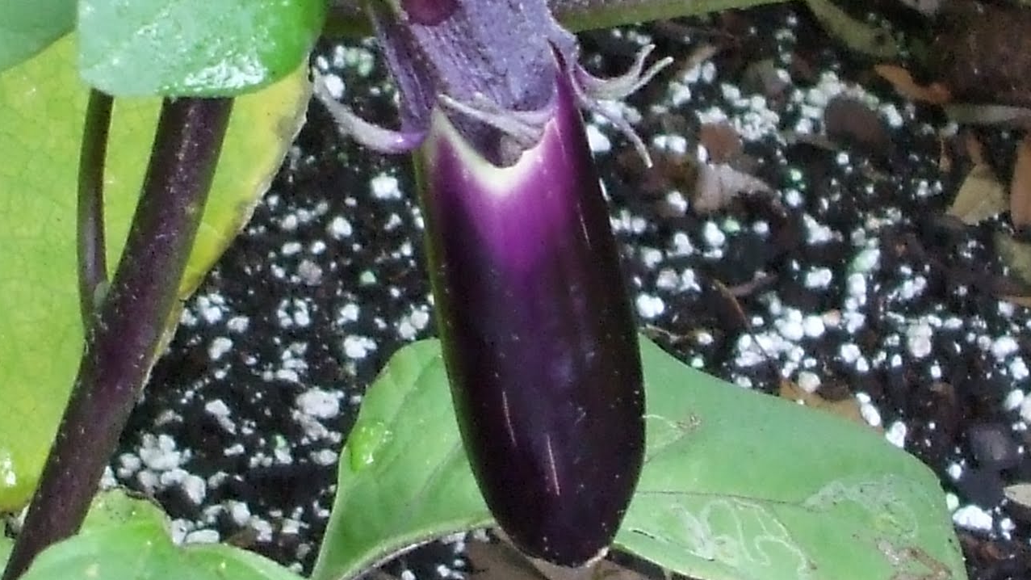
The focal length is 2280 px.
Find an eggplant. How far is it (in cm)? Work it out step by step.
Pixel: (537, 335)
Opposite edges: (559, 75), (576, 564)
Apparent span = √((576 - 559)² + (564 - 75)²) = 489 px
Physical span ≈ 7.0 cm
Distance from the camera = focal length × physical span / apparent span = 2280 × 7.0 / 489 = 32.6 cm
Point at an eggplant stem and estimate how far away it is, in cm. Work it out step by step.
Pixel: (91, 206)
Opposite edges: (85, 329), (96, 92)
Apparent span = √((96 - 85)² + (329 - 92)²) = 237 px
Physical span ≈ 3.9 cm
Distance from the camera = focal length × physical span / apparent span = 2280 × 3.9 / 237 = 37.5 cm
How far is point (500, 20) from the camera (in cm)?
30.9
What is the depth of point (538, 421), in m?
0.331
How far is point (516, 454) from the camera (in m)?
0.334
